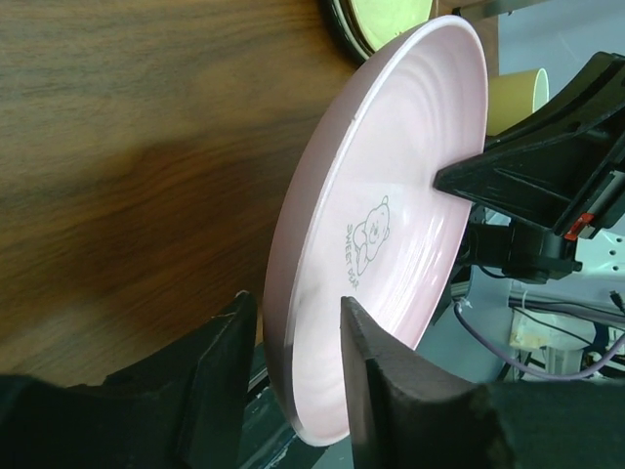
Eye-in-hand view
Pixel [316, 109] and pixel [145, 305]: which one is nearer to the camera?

Pixel [145, 305].

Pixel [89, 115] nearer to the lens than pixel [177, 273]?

Yes.

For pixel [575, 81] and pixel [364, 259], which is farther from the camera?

Pixel [575, 81].

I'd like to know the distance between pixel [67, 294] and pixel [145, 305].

0.042 meters.

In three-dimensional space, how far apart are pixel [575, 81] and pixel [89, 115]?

0.281 meters.

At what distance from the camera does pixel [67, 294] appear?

0.191 meters.

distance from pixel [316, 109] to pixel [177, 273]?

0.175 meters.

